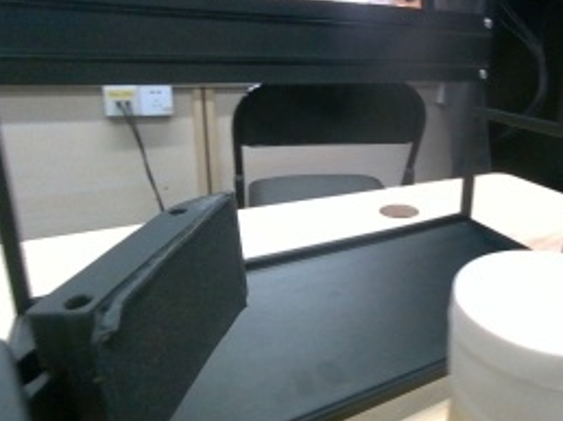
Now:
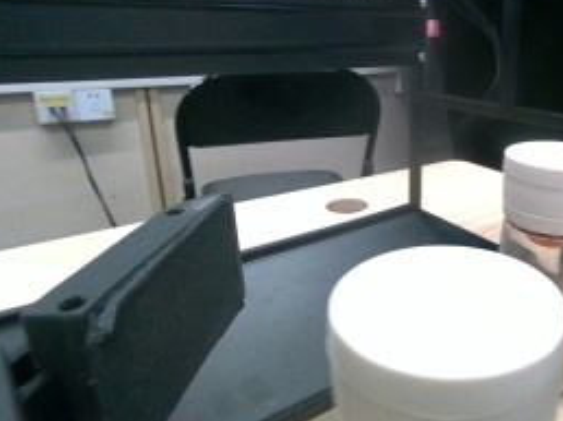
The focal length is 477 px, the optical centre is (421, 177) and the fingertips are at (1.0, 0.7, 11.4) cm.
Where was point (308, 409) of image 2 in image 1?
[381, 393]
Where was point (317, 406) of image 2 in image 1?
[390, 391]
